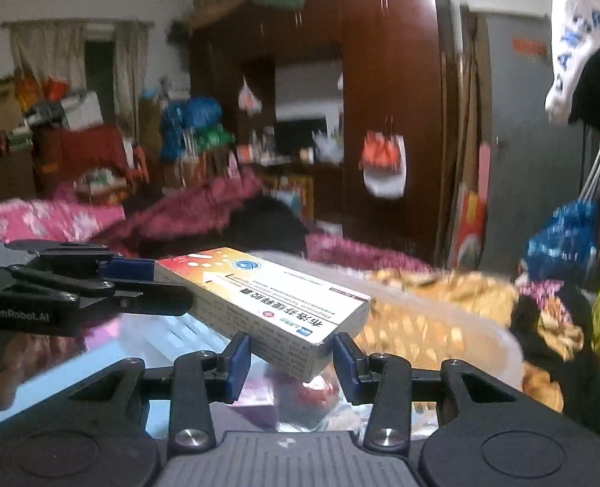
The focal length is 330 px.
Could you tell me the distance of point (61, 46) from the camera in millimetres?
2289

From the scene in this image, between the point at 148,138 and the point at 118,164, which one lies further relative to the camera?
the point at 148,138

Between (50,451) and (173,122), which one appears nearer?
(50,451)

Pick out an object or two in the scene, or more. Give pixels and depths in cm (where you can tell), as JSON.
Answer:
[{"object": "box", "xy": [269, 293]}, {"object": "dark wooden wardrobe", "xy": [385, 97], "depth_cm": 216.1}, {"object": "clear plastic basket", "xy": [439, 320]}]

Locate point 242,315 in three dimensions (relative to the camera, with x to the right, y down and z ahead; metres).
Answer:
(-0.027, 0.033, 0.152)

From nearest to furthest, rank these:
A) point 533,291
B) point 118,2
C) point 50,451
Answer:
point 50,451 < point 533,291 < point 118,2

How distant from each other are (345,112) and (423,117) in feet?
1.986

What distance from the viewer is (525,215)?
2.011 metres

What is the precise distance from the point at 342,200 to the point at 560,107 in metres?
1.932

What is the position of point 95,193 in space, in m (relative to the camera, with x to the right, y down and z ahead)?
(-1.663, -0.435, 2.350)

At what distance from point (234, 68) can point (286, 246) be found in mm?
2336

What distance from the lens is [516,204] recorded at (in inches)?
80.19

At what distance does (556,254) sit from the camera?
1027 millimetres

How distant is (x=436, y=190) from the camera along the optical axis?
2131 mm

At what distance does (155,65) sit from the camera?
3222mm

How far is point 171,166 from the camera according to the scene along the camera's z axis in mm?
3113

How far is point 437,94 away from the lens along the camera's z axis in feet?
6.349

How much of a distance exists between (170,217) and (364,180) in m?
1.510
